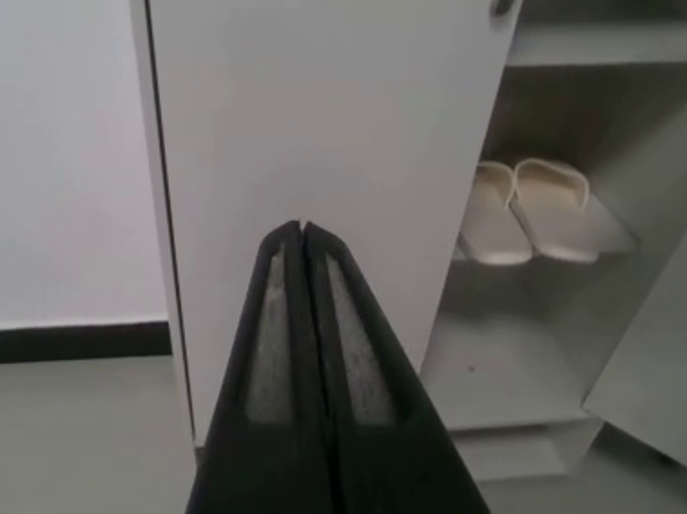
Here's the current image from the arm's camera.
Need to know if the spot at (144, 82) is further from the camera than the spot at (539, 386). No.
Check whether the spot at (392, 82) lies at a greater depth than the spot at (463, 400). No.
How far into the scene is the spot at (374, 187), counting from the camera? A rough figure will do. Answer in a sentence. Along the camera's viewing axis, the spot at (374, 187) is 49 cm out.
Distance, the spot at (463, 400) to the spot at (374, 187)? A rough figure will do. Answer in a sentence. The spot at (463, 400) and the spot at (374, 187) are 40 cm apart.
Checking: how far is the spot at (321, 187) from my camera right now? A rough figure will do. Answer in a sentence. The image puts the spot at (321, 187) at a depth of 47 cm.
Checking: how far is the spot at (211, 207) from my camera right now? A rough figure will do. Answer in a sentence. From the lens, the spot at (211, 207) is about 46 cm away.
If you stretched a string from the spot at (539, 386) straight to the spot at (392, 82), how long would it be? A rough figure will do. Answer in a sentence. The spot at (539, 386) and the spot at (392, 82) sit about 53 cm from each other.
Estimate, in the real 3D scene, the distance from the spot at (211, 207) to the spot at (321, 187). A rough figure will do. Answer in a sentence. The spot at (211, 207) and the spot at (321, 187) sit about 9 cm from each other.
